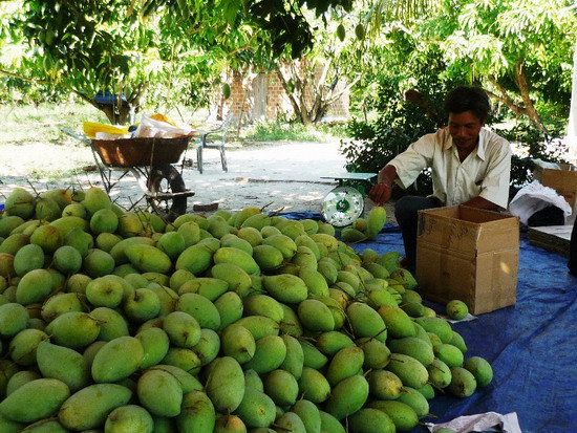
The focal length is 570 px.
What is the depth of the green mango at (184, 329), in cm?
138.0
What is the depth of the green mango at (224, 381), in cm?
131.2
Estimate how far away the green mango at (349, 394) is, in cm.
155.2
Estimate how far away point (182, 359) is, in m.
1.36
